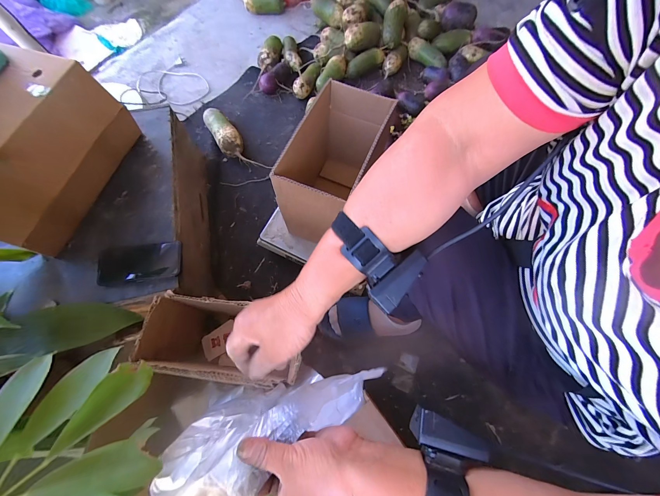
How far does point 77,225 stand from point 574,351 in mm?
849

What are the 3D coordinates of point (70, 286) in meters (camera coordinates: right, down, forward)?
(-0.523, 0.078, 0.564)

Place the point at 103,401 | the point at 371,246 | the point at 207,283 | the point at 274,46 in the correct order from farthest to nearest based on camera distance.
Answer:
the point at 274,46 → the point at 207,283 → the point at 371,246 → the point at 103,401

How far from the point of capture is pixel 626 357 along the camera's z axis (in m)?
0.191

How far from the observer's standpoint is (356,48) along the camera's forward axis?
0.950 metres

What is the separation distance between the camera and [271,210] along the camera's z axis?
865 millimetres

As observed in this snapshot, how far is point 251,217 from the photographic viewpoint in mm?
849

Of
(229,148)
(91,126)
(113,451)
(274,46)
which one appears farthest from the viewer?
(274,46)

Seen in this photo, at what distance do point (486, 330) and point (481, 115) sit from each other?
9.84 inches

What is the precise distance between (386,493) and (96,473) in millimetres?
222

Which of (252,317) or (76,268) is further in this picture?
(76,268)

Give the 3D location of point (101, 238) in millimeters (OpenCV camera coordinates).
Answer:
(-486, -19, 594)

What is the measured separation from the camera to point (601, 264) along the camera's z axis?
0.216m

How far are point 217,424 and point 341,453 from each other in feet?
0.842

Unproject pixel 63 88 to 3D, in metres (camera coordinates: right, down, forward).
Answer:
(-0.486, -0.290, 0.509)

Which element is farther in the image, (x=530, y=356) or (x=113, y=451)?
(x=530, y=356)

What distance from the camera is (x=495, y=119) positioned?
0.767ft

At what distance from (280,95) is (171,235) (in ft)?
2.134

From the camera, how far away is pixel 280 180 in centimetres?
47.9

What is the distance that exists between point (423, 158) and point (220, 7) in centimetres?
132.4

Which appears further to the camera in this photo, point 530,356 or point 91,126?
point 91,126

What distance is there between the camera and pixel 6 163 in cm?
46.2

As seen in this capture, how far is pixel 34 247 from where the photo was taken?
548mm
